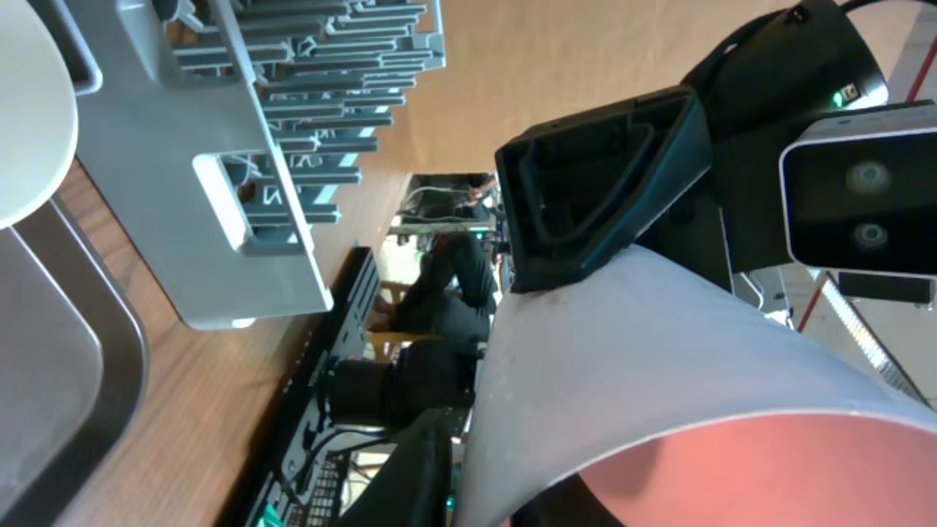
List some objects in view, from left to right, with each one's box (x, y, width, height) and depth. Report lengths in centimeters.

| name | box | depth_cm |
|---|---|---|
| gray metal tray | [0, 199, 148, 328] | 22.9 |
| white plate | [0, 0, 78, 228] | 13.2 |
| gray plastic dish rack | [32, 0, 413, 329] | 22.2 |

